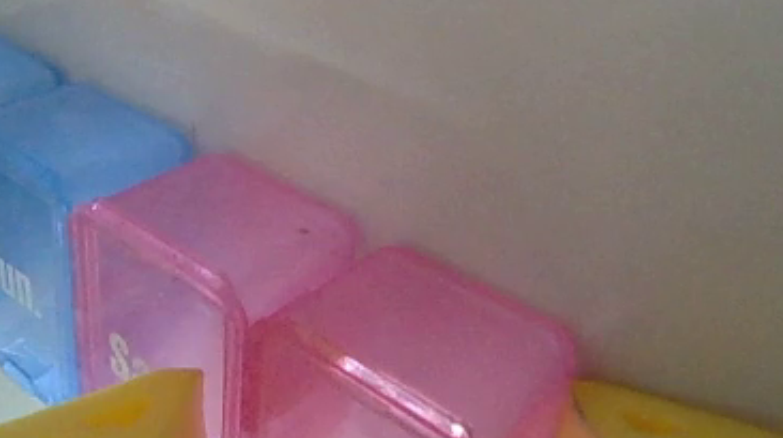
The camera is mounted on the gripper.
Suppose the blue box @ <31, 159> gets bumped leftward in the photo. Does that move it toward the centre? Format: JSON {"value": "no"}
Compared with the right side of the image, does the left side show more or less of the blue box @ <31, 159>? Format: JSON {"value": "more"}
